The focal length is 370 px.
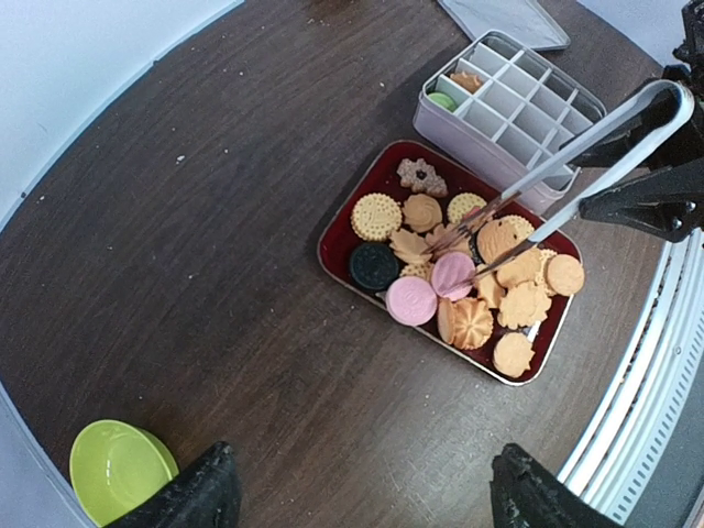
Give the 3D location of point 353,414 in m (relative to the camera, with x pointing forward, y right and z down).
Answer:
(0.313, -0.007, 0.122)

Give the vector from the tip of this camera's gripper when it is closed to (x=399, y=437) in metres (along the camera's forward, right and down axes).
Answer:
(0.216, 0.033, 0.091)

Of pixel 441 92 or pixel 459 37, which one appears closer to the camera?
pixel 441 92

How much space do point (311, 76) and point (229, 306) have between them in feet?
0.952

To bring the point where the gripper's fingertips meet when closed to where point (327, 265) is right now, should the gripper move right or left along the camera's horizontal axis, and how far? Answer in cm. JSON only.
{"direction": "left", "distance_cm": 3.1}

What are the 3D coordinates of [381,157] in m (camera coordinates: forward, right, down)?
(0.359, 0.020, -0.118)

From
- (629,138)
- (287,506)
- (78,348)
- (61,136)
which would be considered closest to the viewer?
(629,138)

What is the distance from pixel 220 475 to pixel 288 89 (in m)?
0.424

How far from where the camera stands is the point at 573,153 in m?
0.177

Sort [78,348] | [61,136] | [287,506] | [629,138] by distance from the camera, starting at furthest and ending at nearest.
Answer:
1. [61,136]
2. [78,348]
3. [287,506]
4. [629,138]

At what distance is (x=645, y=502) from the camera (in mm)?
287

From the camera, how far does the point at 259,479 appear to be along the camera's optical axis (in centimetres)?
29.2

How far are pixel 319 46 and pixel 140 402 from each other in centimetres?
46.9

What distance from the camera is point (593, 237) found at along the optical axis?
370 mm

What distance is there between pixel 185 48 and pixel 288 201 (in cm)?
31.2

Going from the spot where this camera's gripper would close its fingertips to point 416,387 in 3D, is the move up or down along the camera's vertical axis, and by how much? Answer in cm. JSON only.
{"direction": "down", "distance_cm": 4.8}

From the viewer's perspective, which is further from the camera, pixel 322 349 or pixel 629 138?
pixel 322 349

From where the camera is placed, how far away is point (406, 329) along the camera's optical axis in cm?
33.4

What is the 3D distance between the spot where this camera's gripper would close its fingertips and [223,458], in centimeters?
3.9

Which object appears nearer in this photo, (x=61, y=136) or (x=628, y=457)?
(x=628, y=457)

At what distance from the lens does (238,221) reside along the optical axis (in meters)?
0.354

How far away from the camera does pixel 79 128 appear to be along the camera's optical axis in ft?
1.253

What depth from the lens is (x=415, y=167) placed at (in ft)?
1.191

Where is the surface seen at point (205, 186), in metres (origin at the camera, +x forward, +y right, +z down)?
(0.363, -0.166, -0.095)

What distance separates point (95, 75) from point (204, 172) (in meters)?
0.245

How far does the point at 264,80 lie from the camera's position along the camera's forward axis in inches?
15.88

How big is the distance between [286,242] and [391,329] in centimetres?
12.9
